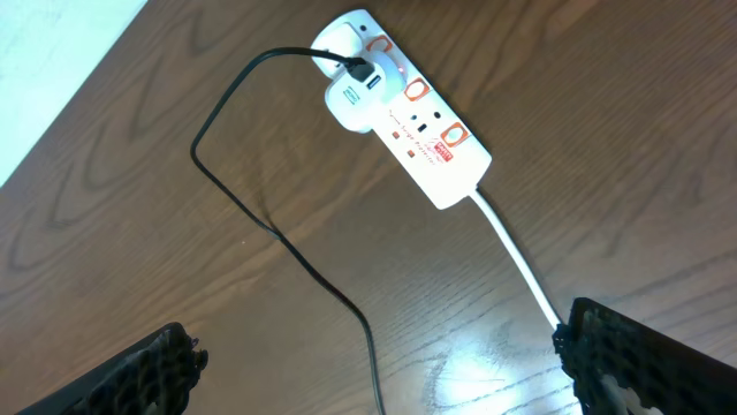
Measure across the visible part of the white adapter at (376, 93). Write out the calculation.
Physical span ~ 20.2 cm
Endpoints: (323, 31), (465, 196)
Span in pixels = sqrt((465 - 323)**2 + (196 - 31)**2) = 218 px
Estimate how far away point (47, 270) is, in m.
0.524
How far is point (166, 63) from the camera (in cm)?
43.9
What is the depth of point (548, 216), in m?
0.329
